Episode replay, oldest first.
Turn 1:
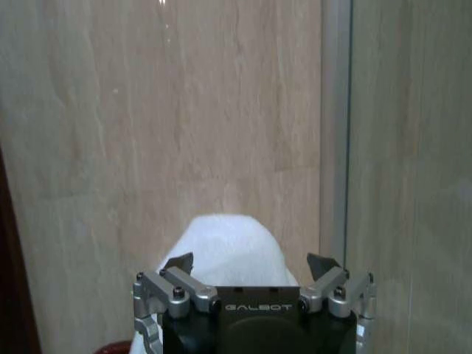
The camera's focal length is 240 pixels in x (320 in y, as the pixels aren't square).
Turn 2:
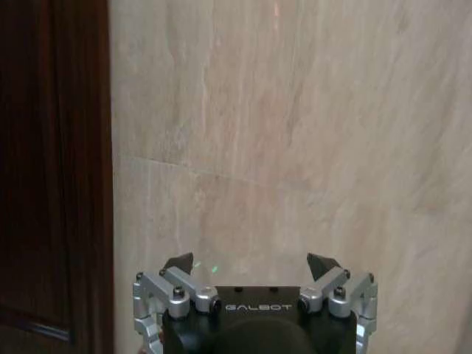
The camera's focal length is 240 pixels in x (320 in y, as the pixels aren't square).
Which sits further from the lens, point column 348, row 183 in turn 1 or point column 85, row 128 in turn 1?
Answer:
When point column 85, row 128 in turn 1 and point column 348, row 183 in turn 1 are compared by camera distance, the farther is point column 348, row 183 in turn 1.
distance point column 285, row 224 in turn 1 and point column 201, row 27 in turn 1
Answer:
As the crow flies, point column 285, row 224 in turn 1 to point column 201, row 27 in turn 1 is 0.298 metres.
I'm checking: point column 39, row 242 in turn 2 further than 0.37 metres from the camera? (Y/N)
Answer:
Y.
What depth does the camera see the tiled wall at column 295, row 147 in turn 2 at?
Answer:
Along the camera's viewing axis, the tiled wall at column 295, row 147 in turn 2 is 0.314 metres out.
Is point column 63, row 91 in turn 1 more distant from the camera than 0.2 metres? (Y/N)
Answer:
Y.
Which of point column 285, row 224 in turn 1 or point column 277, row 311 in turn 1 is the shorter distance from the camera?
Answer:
Of point column 285, row 224 in turn 1 and point column 277, row 311 in turn 1, the camera is closer to point column 277, row 311 in turn 1.
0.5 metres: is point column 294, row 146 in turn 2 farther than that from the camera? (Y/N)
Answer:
N.
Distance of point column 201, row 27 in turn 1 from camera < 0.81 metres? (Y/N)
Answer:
Y.
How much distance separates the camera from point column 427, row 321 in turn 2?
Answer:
The depth of point column 427, row 321 in turn 2 is 0.327 metres.
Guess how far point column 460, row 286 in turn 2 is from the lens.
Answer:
Point column 460, row 286 in turn 2 sits 0.313 metres from the camera.
